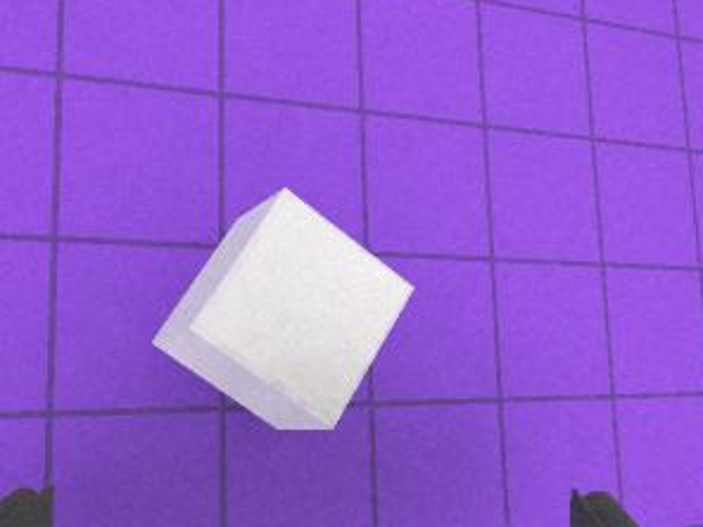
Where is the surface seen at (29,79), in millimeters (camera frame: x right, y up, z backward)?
(-71, 41, -209)

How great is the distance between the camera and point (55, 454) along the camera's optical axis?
200mm

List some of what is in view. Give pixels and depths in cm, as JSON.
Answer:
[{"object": "cube", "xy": [286, 314], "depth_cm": 18.8}]

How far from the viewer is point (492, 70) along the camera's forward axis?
0.26 metres

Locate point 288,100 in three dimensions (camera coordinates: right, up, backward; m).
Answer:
(-0.016, 0.041, -0.235)

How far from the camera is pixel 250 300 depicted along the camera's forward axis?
0.18 meters

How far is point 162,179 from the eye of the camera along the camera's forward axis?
0.22 meters

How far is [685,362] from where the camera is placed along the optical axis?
0.901 ft

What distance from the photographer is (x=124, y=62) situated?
0.22m

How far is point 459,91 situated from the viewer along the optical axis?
257 millimetres

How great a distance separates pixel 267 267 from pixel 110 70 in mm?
67

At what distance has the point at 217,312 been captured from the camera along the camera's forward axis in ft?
0.60
